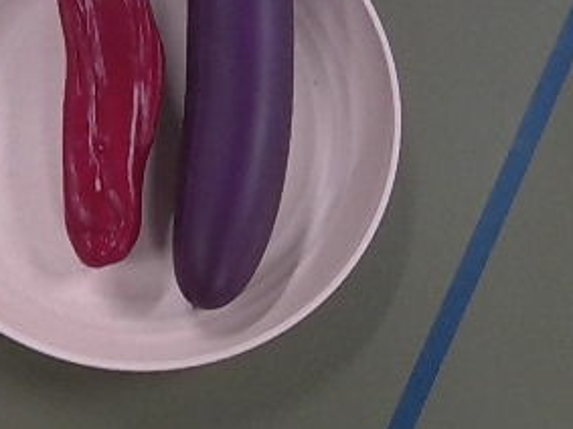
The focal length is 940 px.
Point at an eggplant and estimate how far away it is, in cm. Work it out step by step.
Location: (237, 104)
Edge pixels: (187, 39), (293, 41)
Size in the image = √((293 − 187)² + (41 − 39)²) = 106 px
Actual size ≈ 3.8 cm
Depth = focal length × actual size ÷ size in the image = 940 × 3.8 ÷ 106 = 33.7 cm
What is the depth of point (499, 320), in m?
0.388
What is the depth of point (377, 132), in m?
0.366
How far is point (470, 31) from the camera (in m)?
0.401
